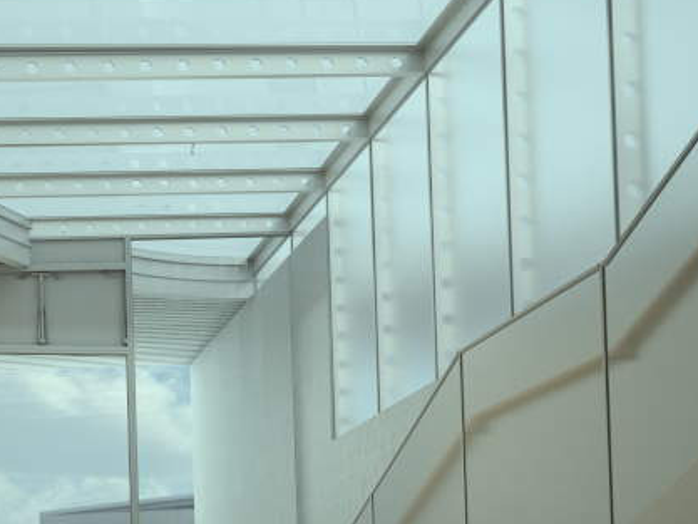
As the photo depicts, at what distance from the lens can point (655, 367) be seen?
15.9 feet

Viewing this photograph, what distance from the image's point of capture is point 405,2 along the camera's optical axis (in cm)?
1173

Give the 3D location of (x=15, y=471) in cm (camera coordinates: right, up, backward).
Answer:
(-376, -231, -1587)

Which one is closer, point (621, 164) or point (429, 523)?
point (429, 523)

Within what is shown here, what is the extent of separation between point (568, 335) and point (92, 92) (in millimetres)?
8108

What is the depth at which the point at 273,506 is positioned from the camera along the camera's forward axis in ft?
54.2

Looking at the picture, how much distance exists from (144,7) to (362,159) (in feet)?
12.2

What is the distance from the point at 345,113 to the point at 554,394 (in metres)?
8.72

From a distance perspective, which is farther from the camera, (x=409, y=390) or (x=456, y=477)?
(x=409, y=390)

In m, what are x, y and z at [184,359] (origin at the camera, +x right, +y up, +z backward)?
(-1.91, -1.12, -16.71)

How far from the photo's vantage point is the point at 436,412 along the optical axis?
23.0 ft

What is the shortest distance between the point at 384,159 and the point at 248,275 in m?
3.88

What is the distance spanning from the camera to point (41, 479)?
15.9 metres

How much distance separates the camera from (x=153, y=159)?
1492 cm

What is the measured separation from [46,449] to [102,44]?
19.0 ft

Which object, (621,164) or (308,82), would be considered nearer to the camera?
(621,164)

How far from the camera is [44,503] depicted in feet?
52.0

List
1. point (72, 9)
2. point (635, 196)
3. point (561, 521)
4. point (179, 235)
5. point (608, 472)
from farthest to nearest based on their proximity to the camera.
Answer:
point (179, 235), point (72, 9), point (635, 196), point (561, 521), point (608, 472)

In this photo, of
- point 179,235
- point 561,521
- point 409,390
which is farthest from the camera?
point 179,235

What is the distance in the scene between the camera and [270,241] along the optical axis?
683 inches

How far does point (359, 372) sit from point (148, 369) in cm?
331

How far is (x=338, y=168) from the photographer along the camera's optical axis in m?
15.3

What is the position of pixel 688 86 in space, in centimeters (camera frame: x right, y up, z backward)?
(181, 89, -817)
